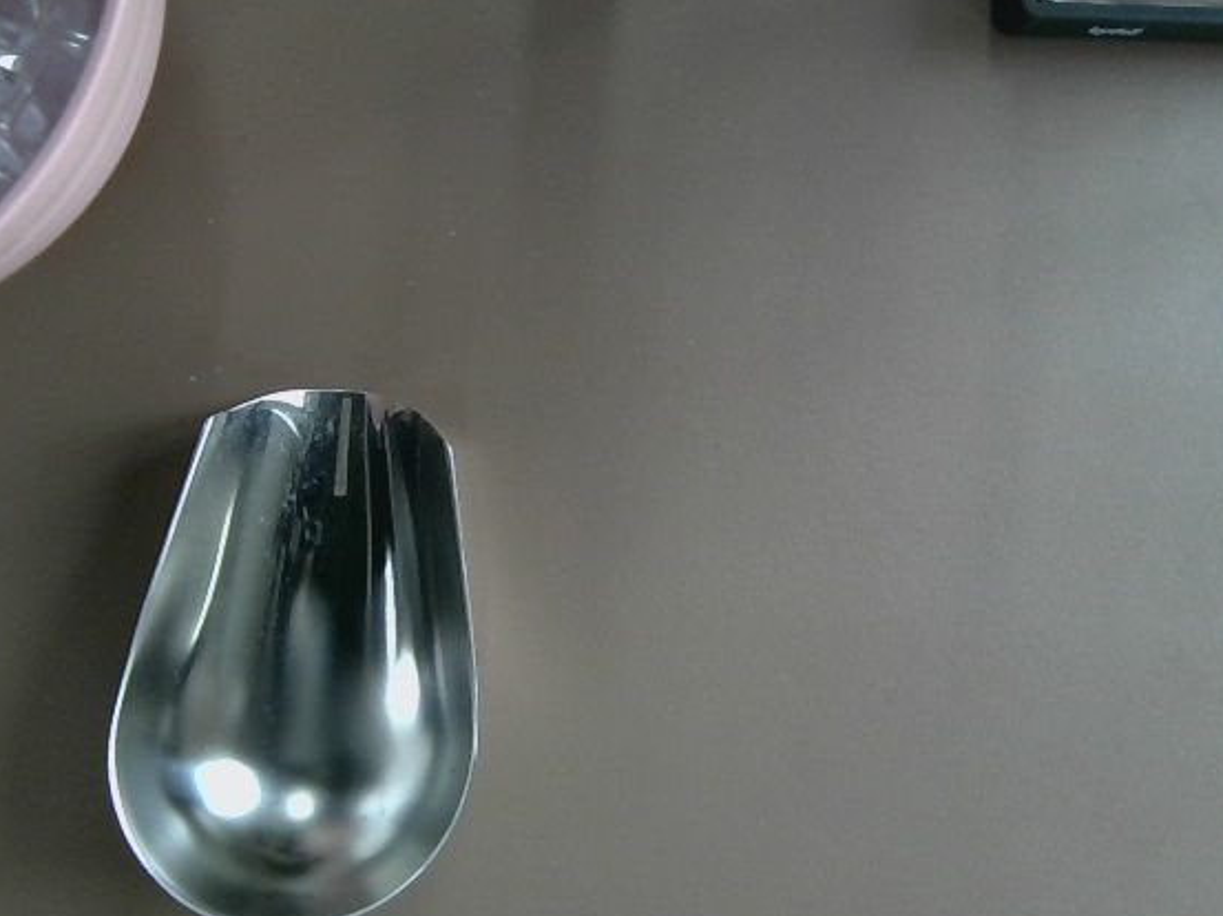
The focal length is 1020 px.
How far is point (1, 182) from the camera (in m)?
0.24
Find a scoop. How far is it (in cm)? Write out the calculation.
Pixel: (293, 748)
Opposite edges: (130, 659), (474, 750)
Size in the image = √((474 − 130)² + (750 − 659)²) = 356 px
True size ≈ 9.8 cm
Distance from the camera = focal length × true size / size in the image = 1020 × 9.8 / 356 = 28.1 cm
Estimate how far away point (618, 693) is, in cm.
32.7
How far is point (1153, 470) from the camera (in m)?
0.33
